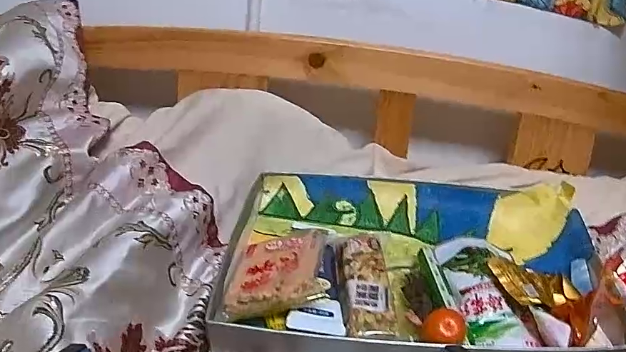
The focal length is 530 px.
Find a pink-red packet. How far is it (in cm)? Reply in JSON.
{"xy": [273, 273], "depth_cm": 42.8}
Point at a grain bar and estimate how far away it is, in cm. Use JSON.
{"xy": [366, 287], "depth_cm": 42.4}
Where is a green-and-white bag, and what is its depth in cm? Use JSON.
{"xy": [495, 308], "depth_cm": 41.1}
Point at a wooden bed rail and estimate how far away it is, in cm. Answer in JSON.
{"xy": [334, 62], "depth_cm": 63.5}
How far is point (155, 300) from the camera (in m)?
0.42
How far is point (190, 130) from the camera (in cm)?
58.3
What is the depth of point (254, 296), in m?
0.41
